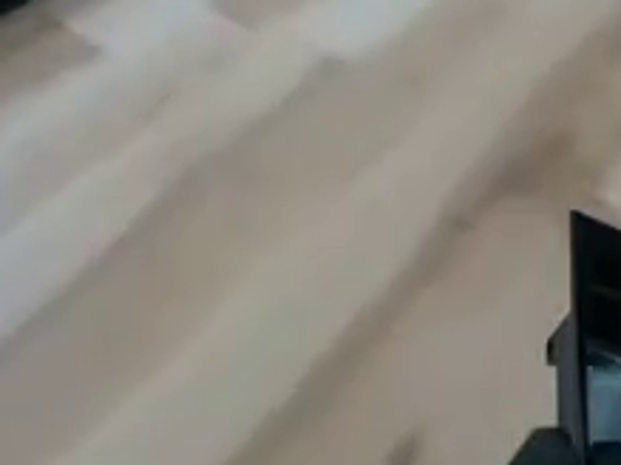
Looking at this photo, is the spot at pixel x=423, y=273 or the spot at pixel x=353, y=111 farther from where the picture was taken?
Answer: The spot at pixel x=353, y=111.
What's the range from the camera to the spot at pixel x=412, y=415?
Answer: Approximately 335 mm.
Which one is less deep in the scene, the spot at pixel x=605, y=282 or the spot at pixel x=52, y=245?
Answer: The spot at pixel x=605, y=282.
